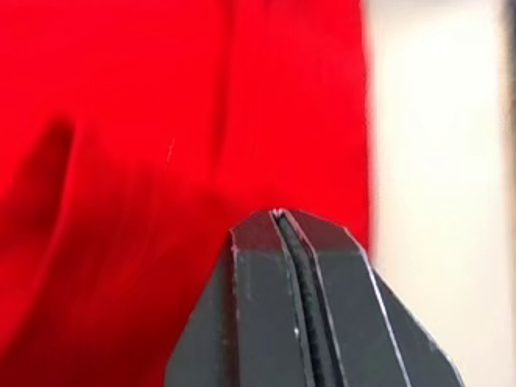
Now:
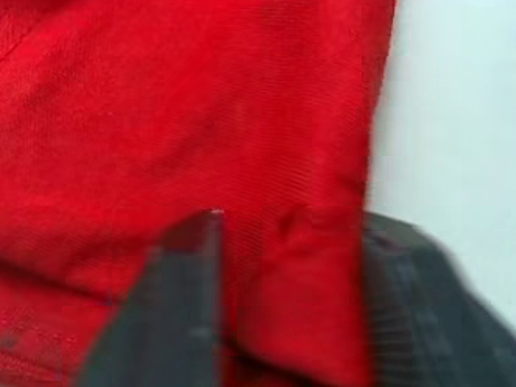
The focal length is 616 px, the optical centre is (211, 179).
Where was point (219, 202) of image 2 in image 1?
out of view
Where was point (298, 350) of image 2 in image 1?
out of view
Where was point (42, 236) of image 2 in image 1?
out of view
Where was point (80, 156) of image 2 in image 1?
out of view
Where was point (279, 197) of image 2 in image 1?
out of view
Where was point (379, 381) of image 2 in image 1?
on the gripper
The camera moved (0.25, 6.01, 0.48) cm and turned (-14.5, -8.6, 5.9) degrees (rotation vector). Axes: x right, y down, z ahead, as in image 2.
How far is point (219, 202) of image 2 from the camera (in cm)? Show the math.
In image 1: out of view, so can't triangulate
Estimated depth ≈ 9.7 cm
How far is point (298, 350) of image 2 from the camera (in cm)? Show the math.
In image 1: out of view, so can't triangulate
Estimated depth ≈ 8.0 cm
